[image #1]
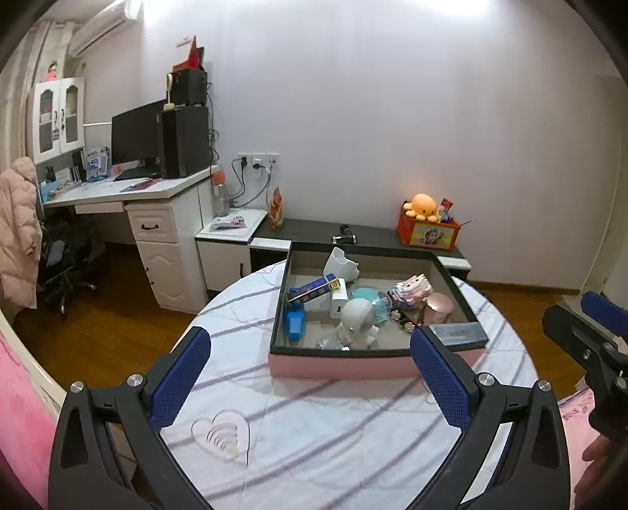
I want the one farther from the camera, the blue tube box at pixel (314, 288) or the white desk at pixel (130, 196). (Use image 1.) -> My answer is the white desk.
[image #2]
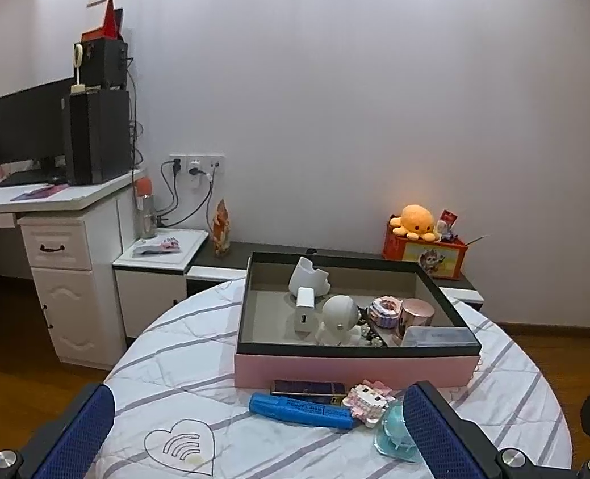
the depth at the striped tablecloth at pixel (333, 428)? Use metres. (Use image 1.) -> I'd say 0.209 meters.
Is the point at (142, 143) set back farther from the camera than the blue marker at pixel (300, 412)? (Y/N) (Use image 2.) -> Y.
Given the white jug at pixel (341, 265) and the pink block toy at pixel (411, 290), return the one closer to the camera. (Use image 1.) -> The pink block toy is closest.
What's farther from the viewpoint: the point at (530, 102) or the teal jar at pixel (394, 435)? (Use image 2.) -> The point at (530, 102) is more distant.
